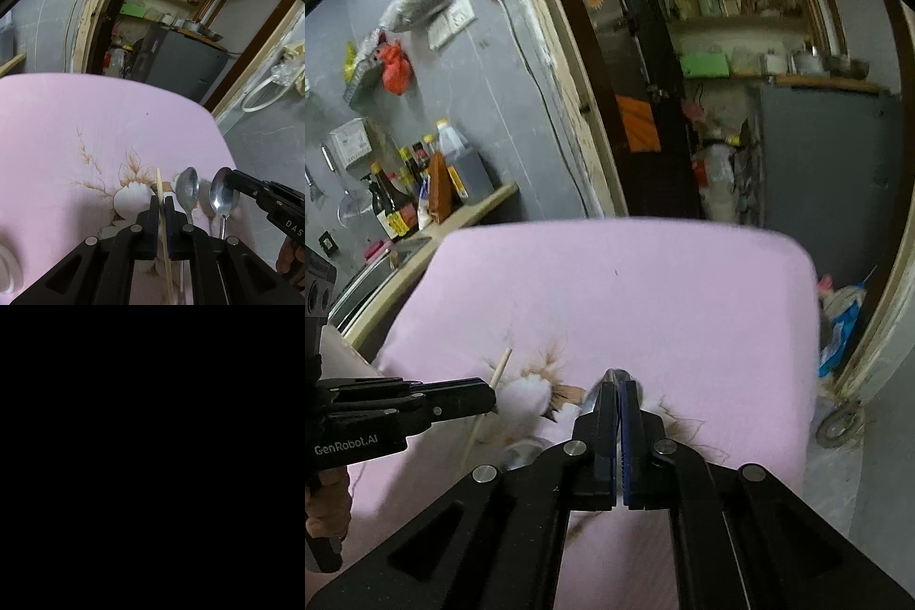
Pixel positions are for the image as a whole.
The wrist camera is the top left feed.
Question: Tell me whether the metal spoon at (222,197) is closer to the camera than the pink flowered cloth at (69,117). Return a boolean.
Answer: true

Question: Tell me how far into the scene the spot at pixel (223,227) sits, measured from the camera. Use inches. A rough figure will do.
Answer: Roughly 6in.

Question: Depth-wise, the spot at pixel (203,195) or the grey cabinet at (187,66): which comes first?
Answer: The spot at pixel (203,195) is closer to the camera.

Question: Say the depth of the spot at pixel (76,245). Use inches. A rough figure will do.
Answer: I'd estimate 4in.

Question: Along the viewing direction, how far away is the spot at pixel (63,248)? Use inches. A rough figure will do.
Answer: Its depth is about 4in.

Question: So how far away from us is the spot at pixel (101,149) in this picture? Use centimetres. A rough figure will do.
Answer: 17cm or so.

